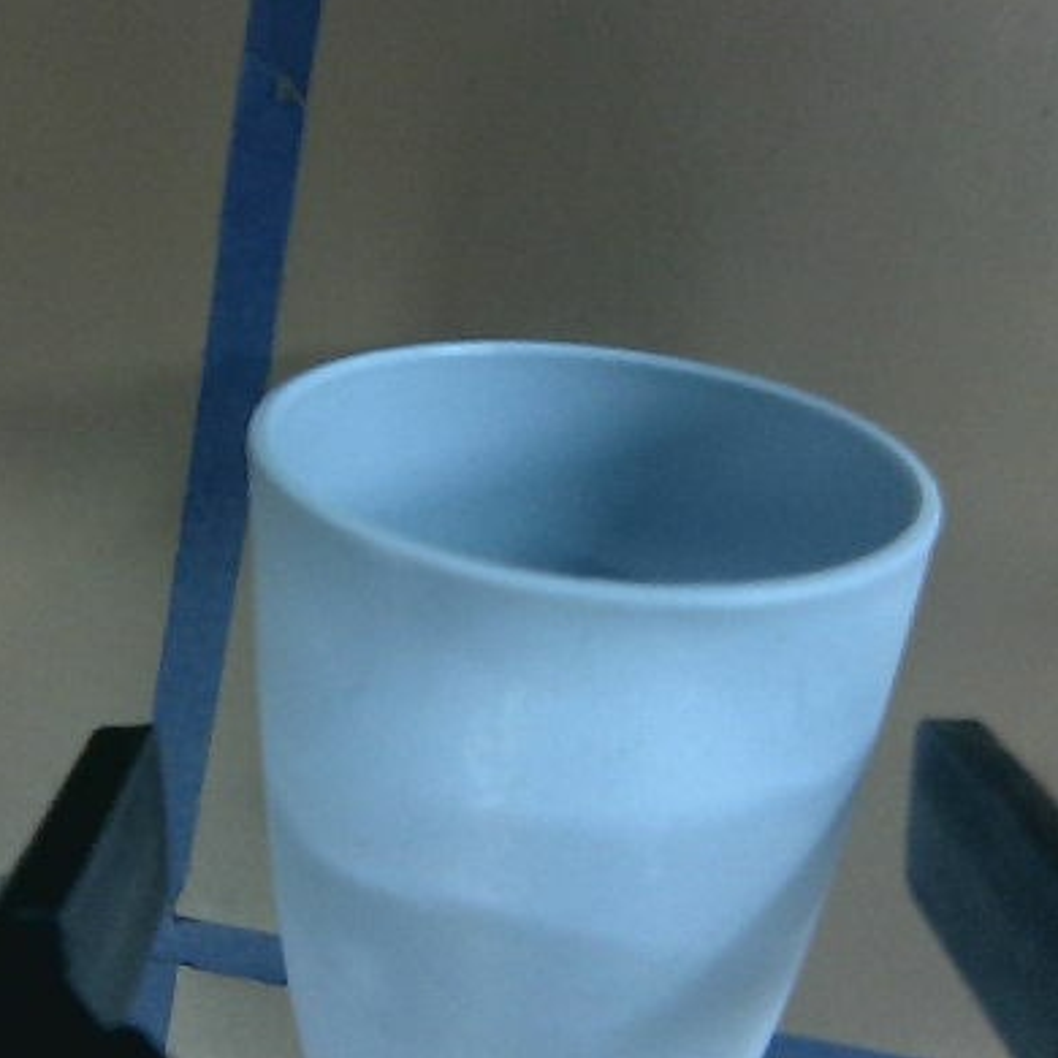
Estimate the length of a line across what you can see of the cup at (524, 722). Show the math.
True size ≈ 6.9 cm
Edge pixels: (264, 722), (880, 722)
Apparent size = 880 - 264 = 616 px
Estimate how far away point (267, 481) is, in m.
0.144
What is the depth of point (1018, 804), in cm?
12.3
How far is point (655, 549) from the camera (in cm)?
18.5
